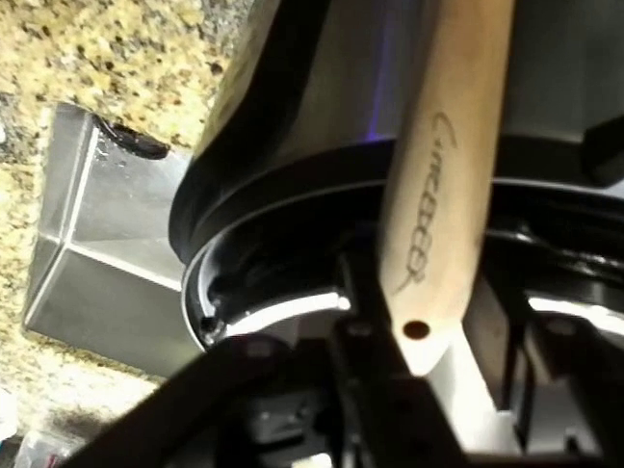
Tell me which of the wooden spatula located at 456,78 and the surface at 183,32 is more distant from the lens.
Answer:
surface at 183,32
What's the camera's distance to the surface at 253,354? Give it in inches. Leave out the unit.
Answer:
4.6
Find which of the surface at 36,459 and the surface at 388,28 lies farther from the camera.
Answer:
surface at 36,459
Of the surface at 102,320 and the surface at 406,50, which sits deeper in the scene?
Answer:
surface at 102,320
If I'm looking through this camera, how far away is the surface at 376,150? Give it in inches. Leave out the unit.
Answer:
7.6
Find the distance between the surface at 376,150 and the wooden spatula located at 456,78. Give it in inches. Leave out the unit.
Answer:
2.2
